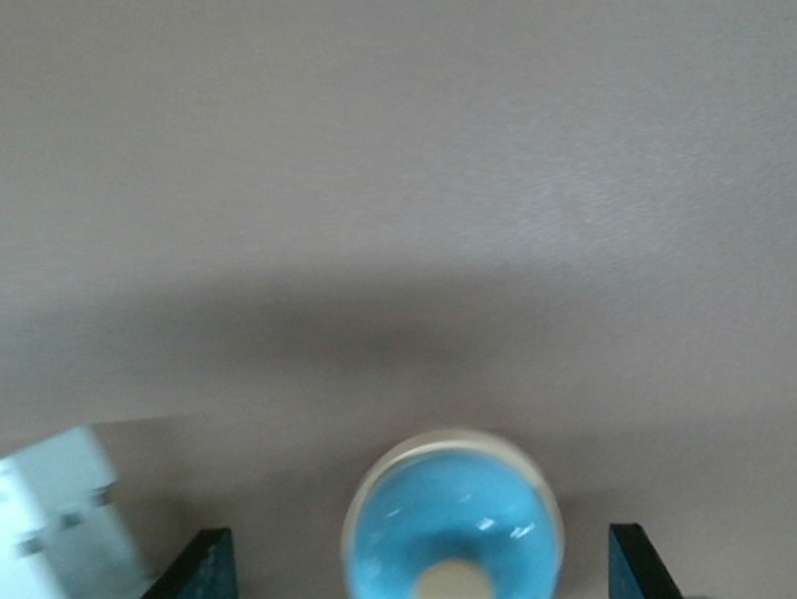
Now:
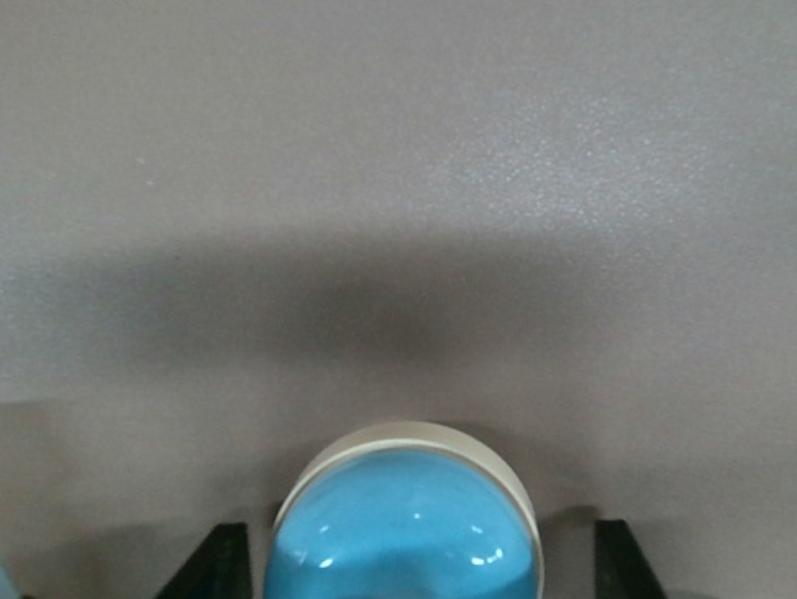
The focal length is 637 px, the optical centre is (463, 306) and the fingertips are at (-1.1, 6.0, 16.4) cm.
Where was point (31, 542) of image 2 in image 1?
[162, 528]
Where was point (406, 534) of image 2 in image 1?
[457, 513]
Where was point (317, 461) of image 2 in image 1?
[382, 462]
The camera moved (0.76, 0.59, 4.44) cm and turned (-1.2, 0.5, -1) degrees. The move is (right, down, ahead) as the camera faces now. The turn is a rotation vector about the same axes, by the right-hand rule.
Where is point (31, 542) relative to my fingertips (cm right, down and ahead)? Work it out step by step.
Same point in image 1: (162, 528)
Lens distortion: small
Corrected for the turn = (162, 528) rotated by (1.2, -0.5, 1) degrees = (154, 509)
Disparity in x = 154 − 31 = 123 px
Pixels from centre = 154 − 463 = -309 px
Depth = (focal length × move right − pixels from centre × move ahead) / disparity = (637 × 0.76 − (-309) × 4.44) / 123 = (484.12 − (-1371.96)) / 123 = 1856.08 / 123 = 15.1 cm
Right of the camera = (x − centre x) × depth / focal length = (31 − 463) × 15.1 / 637 = -10.2 cm
Down from the camera = (y − centre y) × depth / focal length = (542 − 306) × 15.1 / 637 = 5.6 cm
Offset = (right, down, depth) − fingertips = (-10.2, 5.6, 15.1) − (-1.1, 6.0, 16.4) = (-9.1, -0.4, -1.3) cm
If I closed now, would that point be between the fingertips? no
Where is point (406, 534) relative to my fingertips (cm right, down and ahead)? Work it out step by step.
Same point in image 1: (457, 513)
Lens distortion: small
Corrected for the turn = (457, 513) rotated by (1.2, -0.5, 1) degrees = (448, 498)
Disparity in x = 448 − 406 = 42 px
Pixels from centre = 448 − 463 = -15 px
Depth = (focal length × move right − pixels from centre × move ahead) / disparity = (637 × 0.76 − (-15) × 4.44) / 42 = (484.12 − (-66.6)) / 42 = 550.72 / 42 = 13.1 cm
Right of the camera = (x − centre x) × depth / focal length = (406 − 463) × 13.1 / 637 = -1.2 cm
Down from the camera = (y − centre y) × depth / focal length = (534 − 306) × 13.1 / 637 = 4.7 cm
Offset = (right, down, depth) − fingertips = (-1.2, 4.7, 13.1) − (-1.1, 6.0, 16.4) = (-0.1, -1.3, -3.3) cm
If I closed now, would that point be between the fingertips? maybe
